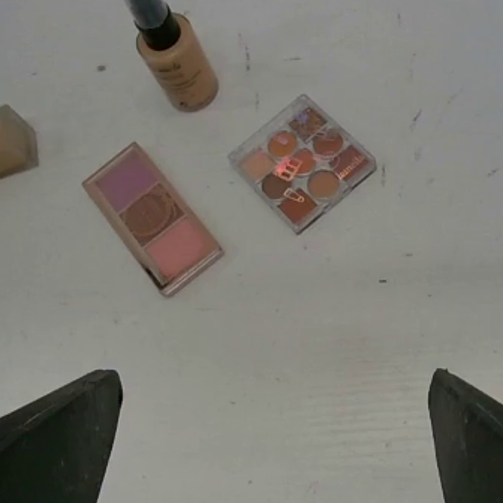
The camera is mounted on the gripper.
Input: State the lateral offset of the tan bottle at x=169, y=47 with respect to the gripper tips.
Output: 2.9 inches left
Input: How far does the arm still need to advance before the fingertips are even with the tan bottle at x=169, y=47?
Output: Roughly 10.5 inches
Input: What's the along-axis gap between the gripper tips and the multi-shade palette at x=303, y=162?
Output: Roughly 8.9 inches
